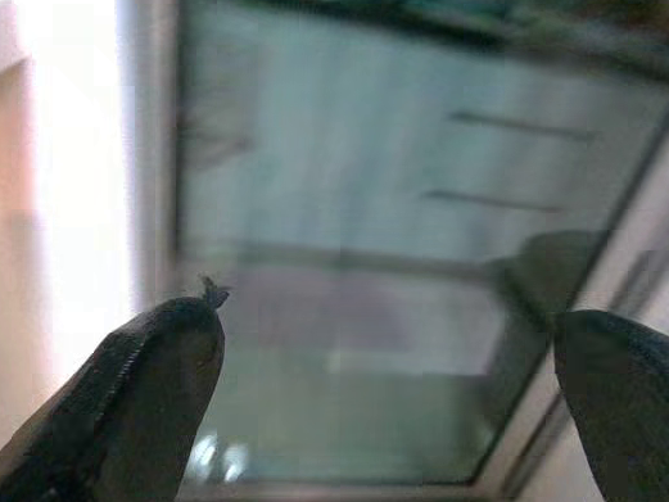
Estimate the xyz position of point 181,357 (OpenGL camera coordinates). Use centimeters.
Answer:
(-2.4, -1.7, -8.1)

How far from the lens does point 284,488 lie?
83.4 centimetres

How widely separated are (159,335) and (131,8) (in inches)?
12.20

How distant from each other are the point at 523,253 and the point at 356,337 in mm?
286

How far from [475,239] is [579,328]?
2.231 ft

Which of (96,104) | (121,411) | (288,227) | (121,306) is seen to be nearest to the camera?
(121,411)

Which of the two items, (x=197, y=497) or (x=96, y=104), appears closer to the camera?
(x=96, y=104)

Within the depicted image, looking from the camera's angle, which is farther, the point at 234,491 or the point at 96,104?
the point at 234,491

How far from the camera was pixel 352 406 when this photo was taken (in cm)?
90.8

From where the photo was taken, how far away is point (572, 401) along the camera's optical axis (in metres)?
0.094

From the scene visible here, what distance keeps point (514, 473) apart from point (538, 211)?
0.477 metres

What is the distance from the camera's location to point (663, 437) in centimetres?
6.8

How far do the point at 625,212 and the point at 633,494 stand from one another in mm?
686

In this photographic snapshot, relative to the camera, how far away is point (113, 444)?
2.45 inches

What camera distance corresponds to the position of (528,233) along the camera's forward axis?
72.9cm

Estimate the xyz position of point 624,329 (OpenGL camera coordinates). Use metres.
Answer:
(0.046, -0.012, -0.082)

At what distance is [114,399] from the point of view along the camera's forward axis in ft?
0.213

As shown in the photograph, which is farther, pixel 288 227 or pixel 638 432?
pixel 288 227

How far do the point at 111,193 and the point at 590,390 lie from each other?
36.7 centimetres

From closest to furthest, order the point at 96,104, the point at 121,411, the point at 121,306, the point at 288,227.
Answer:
the point at 121,411
the point at 96,104
the point at 121,306
the point at 288,227

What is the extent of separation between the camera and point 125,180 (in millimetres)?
386

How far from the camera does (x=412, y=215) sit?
2.440 ft

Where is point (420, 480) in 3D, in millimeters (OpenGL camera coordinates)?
(145, -389, -866)
